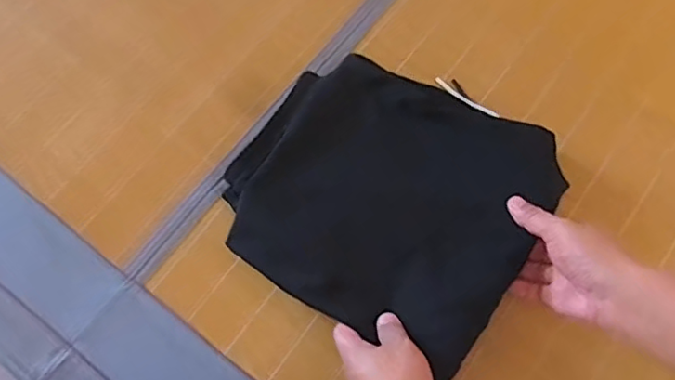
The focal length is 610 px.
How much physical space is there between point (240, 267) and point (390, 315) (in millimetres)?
164

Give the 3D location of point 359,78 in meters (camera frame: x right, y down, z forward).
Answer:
(0.024, -0.120, 0.657)

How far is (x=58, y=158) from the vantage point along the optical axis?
668 mm

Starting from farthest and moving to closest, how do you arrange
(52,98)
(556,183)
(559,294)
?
1. (52,98)
2. (556,183)
3. (559,294)

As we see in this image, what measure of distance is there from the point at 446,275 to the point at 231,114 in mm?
304

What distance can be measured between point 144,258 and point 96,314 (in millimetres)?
72

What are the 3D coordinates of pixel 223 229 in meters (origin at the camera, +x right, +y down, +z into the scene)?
(-0.119, 0.041, 0.633)

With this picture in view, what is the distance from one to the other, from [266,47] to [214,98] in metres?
0.099

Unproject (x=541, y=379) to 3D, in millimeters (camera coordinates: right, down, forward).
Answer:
(197, 182, 581)

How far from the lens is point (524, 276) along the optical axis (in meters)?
0.605

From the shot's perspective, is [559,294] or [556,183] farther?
[556,183]

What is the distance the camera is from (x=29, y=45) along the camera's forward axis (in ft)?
2.390

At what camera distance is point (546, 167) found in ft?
2.072

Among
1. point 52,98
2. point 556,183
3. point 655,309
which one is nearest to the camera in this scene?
point 655,309

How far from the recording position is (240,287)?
61.5cm

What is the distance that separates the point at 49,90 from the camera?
70.2 centimetres

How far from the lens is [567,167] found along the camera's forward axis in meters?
0.648

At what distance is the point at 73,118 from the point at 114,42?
107 millimetres

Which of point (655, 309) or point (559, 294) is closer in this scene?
point (655, 309)

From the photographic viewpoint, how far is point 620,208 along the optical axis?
0.623 metres

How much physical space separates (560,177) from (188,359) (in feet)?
1.384

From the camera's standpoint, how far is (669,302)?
451 mm
